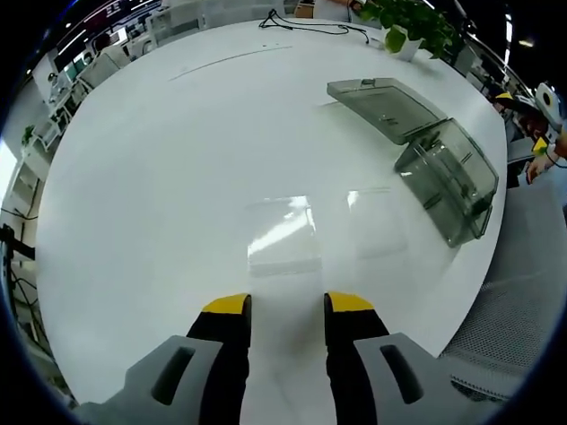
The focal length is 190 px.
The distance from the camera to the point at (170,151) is 175 millimeters.
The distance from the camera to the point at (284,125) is 191 millimeters.
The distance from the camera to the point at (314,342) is 110 millimeters.
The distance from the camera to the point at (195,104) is 212 millimeters.
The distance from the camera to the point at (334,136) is 187 millimeters.
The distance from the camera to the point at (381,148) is 184 millimeters.
